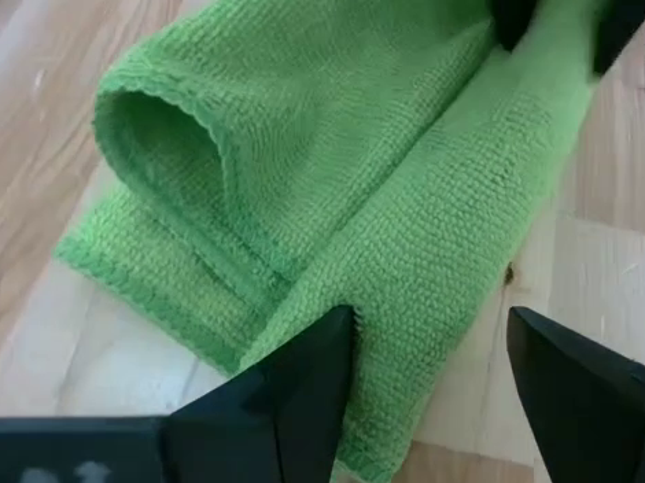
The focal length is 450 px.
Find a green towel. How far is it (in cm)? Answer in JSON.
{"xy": [335, 143], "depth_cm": 13.3}
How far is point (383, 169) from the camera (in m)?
0.13
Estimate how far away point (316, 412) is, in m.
0.08
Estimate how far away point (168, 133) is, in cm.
11.5
